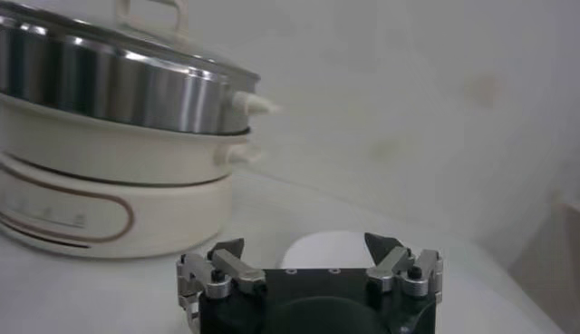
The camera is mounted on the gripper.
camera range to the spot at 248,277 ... 15 cm
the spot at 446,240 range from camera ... 63 cm
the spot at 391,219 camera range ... 67 cm
